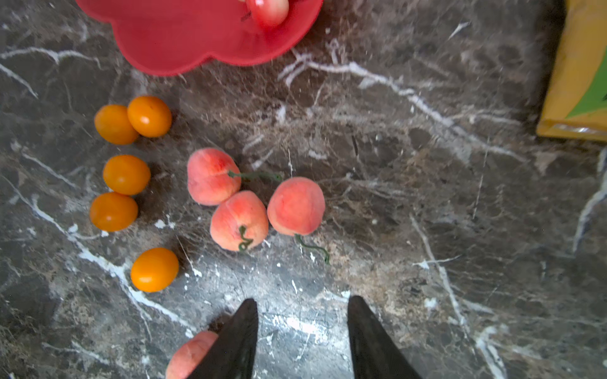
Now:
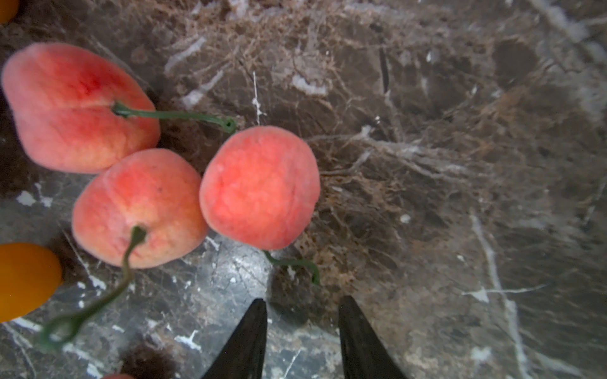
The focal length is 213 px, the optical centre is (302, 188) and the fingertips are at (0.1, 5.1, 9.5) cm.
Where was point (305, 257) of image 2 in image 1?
[320, 247]
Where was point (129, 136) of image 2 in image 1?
[233, 185]
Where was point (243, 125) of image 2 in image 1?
[283, 176]
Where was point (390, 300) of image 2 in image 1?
[371, 271]
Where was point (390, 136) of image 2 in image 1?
[361, 177]
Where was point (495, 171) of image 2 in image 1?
[419, 192]
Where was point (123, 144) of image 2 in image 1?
[231, 189]
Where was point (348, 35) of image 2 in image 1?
[335, 130]
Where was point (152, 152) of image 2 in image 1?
[245, 192]
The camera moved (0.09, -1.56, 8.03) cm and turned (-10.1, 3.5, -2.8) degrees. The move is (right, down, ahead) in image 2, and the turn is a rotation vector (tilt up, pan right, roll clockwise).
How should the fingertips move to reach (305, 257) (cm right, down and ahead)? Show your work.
Match in image 1: (320, 247)
Lens distortion: small
Corrected for the turn = (320, 247) rotated by (10.1, -3.5, 2.8) degrees = (305, 208)
Shift in y = 208 - 257 = -49 px
Pixels from centre = 208 - 188 = 20 px
Depth = (focal length · move down - pixels from centre · move ahead) / shift = (213 · (-1.56) - 20 · 8.03) / (-49) = (-332.28 - 160.6) / (-49) = -492.88 / (-49) = 10.1 cm
Right of the camera ≈ 0.2 cm
Down from the camera ≈ 3.0 cm
From the fingertips = (right, down, depth) - fingertips = (0.2, 3.0, 10.1) - (0.1, 5.1, 9.5) = (0.1, -2.1, 0.6) cm
Would closing now pinch that exact spot? maybe
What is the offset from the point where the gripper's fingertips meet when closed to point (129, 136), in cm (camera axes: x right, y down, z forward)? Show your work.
Match in image 1: (233, 185)
Lens distortion: small
Corrected for the turn = (233, 185) rotated by (10.1, -3.5, 2.8) degrees = (218, 143)
Shift in x = 218 - 129 = 89 px
Pixels from centre = 218 - 302 = -84 px
Depth = (focal length · move right - pixels from centre · move ahead) / shift = (213 · 0.09 - (-84) · 8.03) / 89 = (19.17 - (-674.52)) / 89 = 693.69 / 89 = 7.8 cm
Right of the camera = (x - centre x) · depth / focal length = (129 - 302) · 7.8 / 213 = -6.3 cm
Down from the camera = (y - centre y) · depth / focal length = (136 - 188) · 7.8 / 213 = -1.9 cm
From the fingertips = (right, down, depth) - fingertips = (-6.3, -1.9, 7.8) - (0.1, 5.1, 9.5) = (-6.4, -7.0, -1.7) cm
Would closing now pinch that exact spot? no
